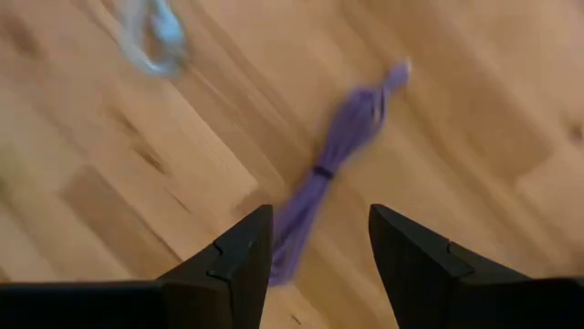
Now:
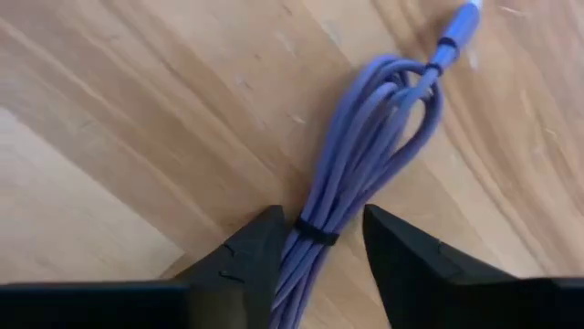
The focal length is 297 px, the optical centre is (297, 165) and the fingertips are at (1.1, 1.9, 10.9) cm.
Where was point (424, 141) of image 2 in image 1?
[381, 127]
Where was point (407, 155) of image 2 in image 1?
[372, 133]
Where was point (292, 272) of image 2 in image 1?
[304, 201]
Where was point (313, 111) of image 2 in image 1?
[323, 111]
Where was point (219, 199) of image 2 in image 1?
[278, 154]
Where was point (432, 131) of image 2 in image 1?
[384, 121]
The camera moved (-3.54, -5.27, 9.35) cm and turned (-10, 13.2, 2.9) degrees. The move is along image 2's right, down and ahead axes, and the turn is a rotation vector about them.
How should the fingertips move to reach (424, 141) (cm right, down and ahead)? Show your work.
Match in image 1: (381, 127)
Lens distortion: small
Without the rotation = (381, 127) rotated by (10, -13.2, -2.9) degrees = (309, 72)
Shift in x = 309 - 424 = -115 px
Pixels from centre = 309 - 297 = 12 px
Depth = (focal length * move right - pixels from centre * move ahead) / shift = (297 * (-3.54) - 12 * 9.35) / (-115) = (-1051.38 - 112.2) / (-115) = -1163.58 / (-115) = 10.1 cm
Right of the camera = (x - centre x) * depth / focal length = (424 - 297) * 10.1 / 297 = 4.3 cm
Down from the camera = (y - centre y) * depth / focal length = (141 - 165) * 10.1 / 297 = -0.8 cm
From the fingertips = (right, down, depth) - fingertips = (4.3, -0.8, 10.1) - (1.1, 1.9, 10.9) = (3.2, -2.7, -0.8) cm
Would the fingertips close on that exact spot? no
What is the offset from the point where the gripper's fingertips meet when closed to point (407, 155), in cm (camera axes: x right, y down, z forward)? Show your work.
Match in image 1: (372, 133)
Lens distortion: small
Without the rotation = (372, 133) rotated by (10, -13.2, -2.9) degrees = (300, 79)
Shift in x = 300 - 407 = -107 px
Pixels from centre = 300 - 297 = 3 px
Depth = (focal length * move right - pixels from centre * move ahead) / shift = (297 * (-3.54) - 3 * 9.35) / (-107) = (-1051.38 - 28.05) / (-107) = -1079.43 / (-107) = 10.1 cm
Right of the camera = (x - centre x) * depth / focal length = (407 - 297) * 10.1 / 297 = 3.7 cm
Down from the camera = (y - centre y) * depth / focal length = (155 - 165) * 10.1 / 297 = -0.3 cm
From the fingertips = (right, down, depth) - fingertips = (3.7, -0.3, 10.1) - (1.1, 1.9, 10.9) = (2.6, -2.2, -0.8) cm
Would the fingertips close on that exact spot? no
